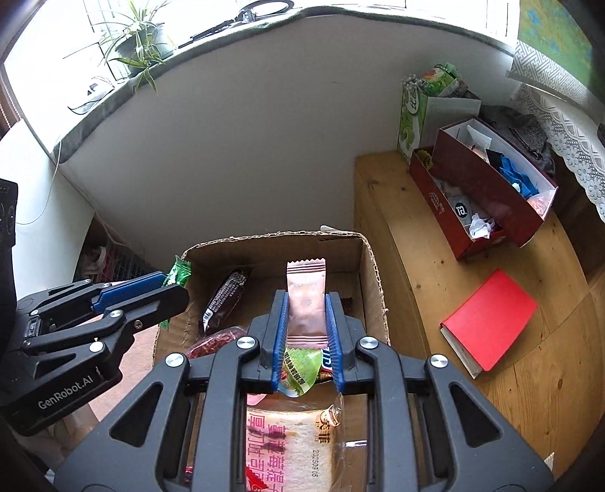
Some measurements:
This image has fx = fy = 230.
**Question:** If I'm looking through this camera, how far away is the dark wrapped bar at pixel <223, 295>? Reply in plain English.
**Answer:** From the lens, the dark wrapped bar at pixel <223, 295> is about 7.4 inches away.

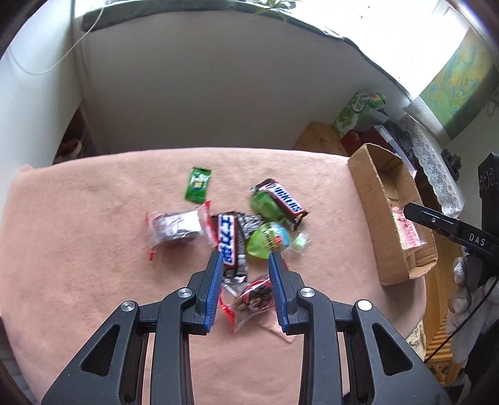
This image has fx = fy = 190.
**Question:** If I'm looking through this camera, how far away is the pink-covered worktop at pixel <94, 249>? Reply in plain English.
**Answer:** From the lens, the pink-covered worktop at pixel <94, 249> is about 6.4 inches away.

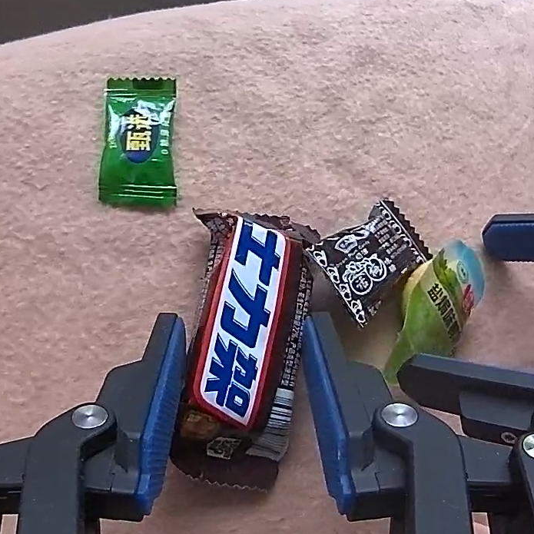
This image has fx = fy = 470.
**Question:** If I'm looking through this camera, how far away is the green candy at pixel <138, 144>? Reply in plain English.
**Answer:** From the lens, the green candy at pixel <138, 144> is about 5.8 inches away.

